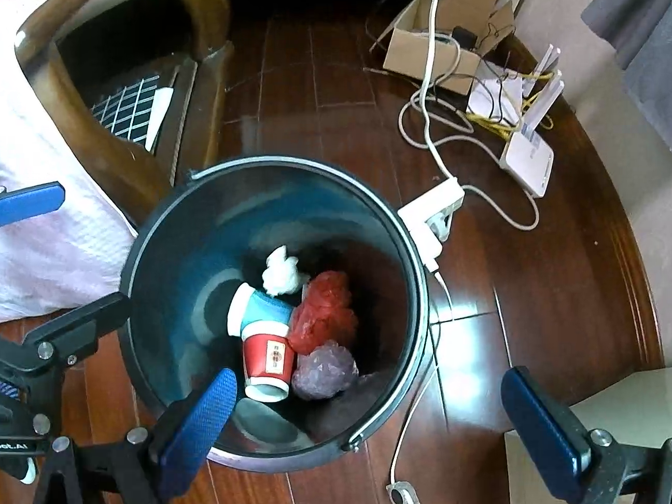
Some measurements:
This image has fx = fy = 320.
Suppose the blue paper cup @ (257, 308) stays put and the white power strip gets nudged toward it. Seen from the camera, does the white power strip slide right or left?
[a] left [b] right
a
If a printer prints this photo starting from its bottom edge, which of the white router or the red paper cup @ (268, 359) gets printed first?
[a] the red paper cup [b] the white router
a
Scanning sideways across the image, starting from which edge, left or right, would the white router turn up sooner?
[a] right [b] left
a
If I want to set a napkin beside the white power strip on the side away from the red paper cup @ (268, 359), which side of the white power strip is that in the image, left or right?
[a] right [b] left
a
To check whether a tray fits between them, you run a ruler from the white router toward the red paper cup @ (268, 359). Which way in the picture does it point, left or right?
[a] right [b] left
b
